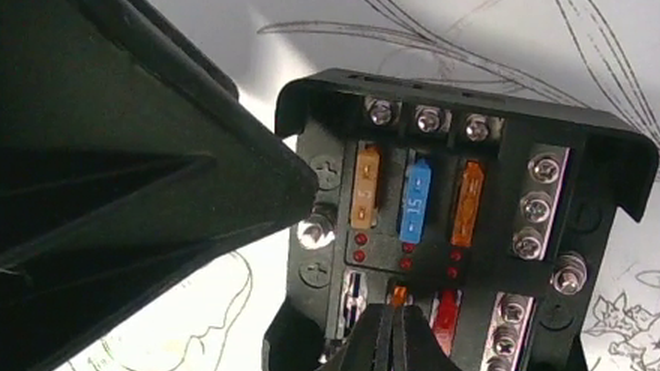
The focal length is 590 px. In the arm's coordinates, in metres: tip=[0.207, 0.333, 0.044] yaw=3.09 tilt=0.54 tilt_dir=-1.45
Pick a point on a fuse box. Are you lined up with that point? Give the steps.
Fuse box: pixel (465, 205)
Where the gripper would land: (393, 263)
Offset right in the picture ≈ 0.021 m
Offset up in the picture ≈ 0.028 m
Picture right, in the arm's axes = (cos(yaw), sin(yaw)) = (cos(3.09), sin(3.09)) = (-0.999, 0.052)
Picture up, in the arm's axes = (-sin(yaw), cos(yaw)) = (-0.052, -0.999)
Move = offset right · picture right + offset up · picture up = 0.021 · (-0.999, 0.052) + 0.028 · (-0.052, -0.999) = (-0.022, -0.027) m
New position = tip + move = (0.207, 0.333) + (-0.022, -0.027) = (0.185, 0.306) m
Length of the move = √((-0.022)² + (-0.027)²) = 0.035 m
Lined up (within 0.02 m)? 0.035 ≥ 0.02, so no
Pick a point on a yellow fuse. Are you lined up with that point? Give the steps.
Yellow fuse: pixel (369, 159)
Where the gripper would land: (393, 263)
Offset right in the picture ≈ -0.003 m
Offset up in the picture ≈ 0.038 m
Picture right, in the arm's axes = (cos(yaw), sin(yaw)) = (cos(3.09), sin(3.09)) = (-0.999, 0.052)
Picture up, in the arm's axes = (-sin(yaw), cos(yaw)) = (-0.052, -0.999)
Move = offset right · picture right + offset up · picture up = -0.003 · (-0.999, 0.052) + 0.038 · (-0.052, -0.999) = (0.001, -0.038) m
New position = tip + move = (0.207, 0.333) + (0.001, -0.038) = (0.208, 0.295) m
Length of the move = √(0.001² + (-0.038)²) = 0.038 m
Lined up (within 0.02 m)? 0.038 ≥ 0.02, so no
